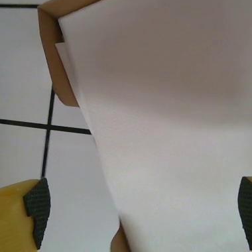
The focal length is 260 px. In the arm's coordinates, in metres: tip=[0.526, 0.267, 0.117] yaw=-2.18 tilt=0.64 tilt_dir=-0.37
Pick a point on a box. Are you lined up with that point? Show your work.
Box: at (204, 66)
Spot straight below the gripper: (160, 171)
Offset right in the picture ≈ 0.027 m
Offset up in the picture ≈ 0.058 m
Picture right, in the arm's axes = (cos(yaw), sin(yaw)) = (cos(-2.18), sin(-2.18)) = (-0.572, -0.820)
Picture up, in the arm's axes = (-sin(yaw), cos(yaw)) = (0.820, -0.572)
Move = offset right × picture right + offset up × picture up = 0.027 × (-0.572, -0.820) + 0.058 × (0.820, -0.572) = (0.032, -0.055) m
Goal = tip + move = (0.526, 0.267) + (0.032, -0.055) = (0.558, 0.212) m
Length of the move = √(0.032² + (-0.055)²) = 0.064 m
Lined up (within 0.02 m)? 0.064 ≥ 0.02, so no
